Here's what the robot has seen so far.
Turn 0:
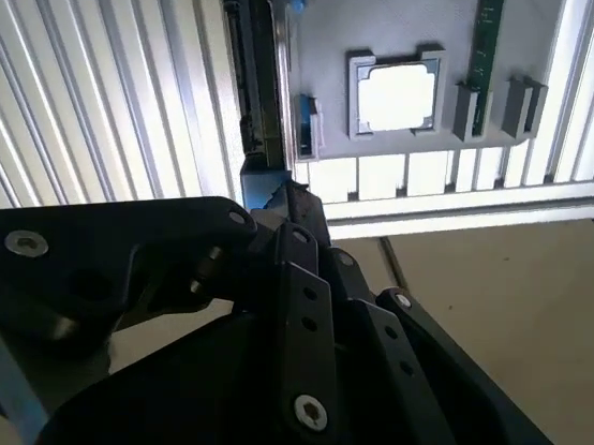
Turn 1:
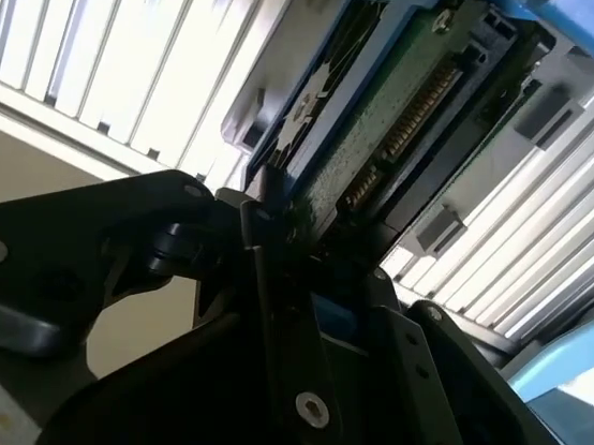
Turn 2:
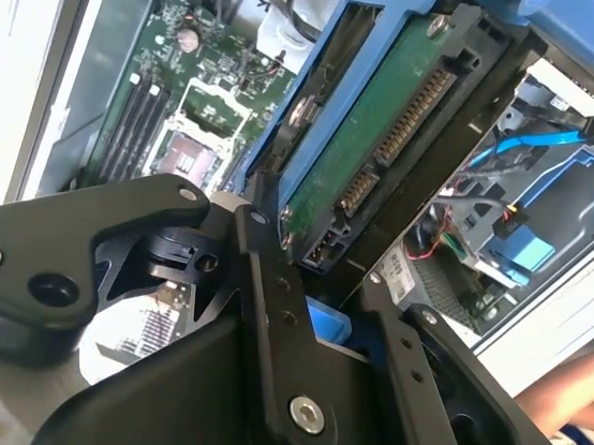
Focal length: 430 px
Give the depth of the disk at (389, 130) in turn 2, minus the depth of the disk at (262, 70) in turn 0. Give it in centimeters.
-4.1 cm.

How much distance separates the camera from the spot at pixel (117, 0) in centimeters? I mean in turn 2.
29.0 cm.

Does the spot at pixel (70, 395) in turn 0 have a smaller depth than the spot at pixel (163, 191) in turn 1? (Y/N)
Y.

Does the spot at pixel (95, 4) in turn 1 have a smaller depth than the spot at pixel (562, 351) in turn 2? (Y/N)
Y.

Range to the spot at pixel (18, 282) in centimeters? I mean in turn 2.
6.3 cm.

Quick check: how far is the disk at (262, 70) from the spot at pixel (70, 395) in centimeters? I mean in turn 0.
11.6 cm.

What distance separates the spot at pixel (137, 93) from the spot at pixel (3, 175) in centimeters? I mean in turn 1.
13.7 cm.

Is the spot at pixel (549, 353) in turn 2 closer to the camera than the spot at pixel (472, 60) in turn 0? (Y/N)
N.

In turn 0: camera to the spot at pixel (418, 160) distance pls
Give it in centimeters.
33.2 cm.

